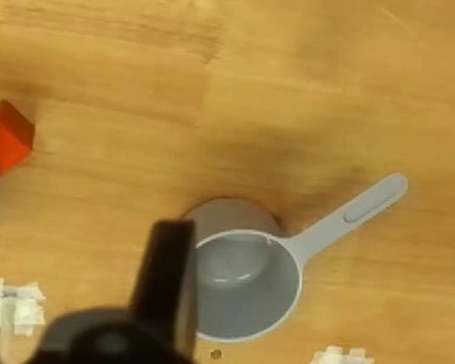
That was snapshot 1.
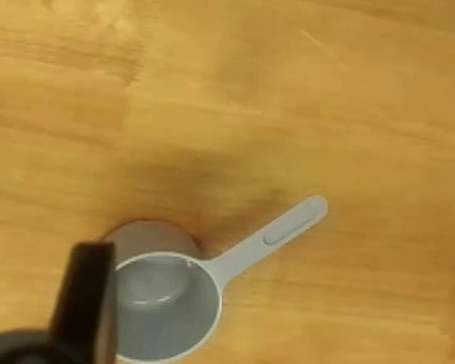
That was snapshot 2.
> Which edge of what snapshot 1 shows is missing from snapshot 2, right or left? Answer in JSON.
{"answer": "left"}
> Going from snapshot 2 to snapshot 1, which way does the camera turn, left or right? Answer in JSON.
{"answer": "left"}
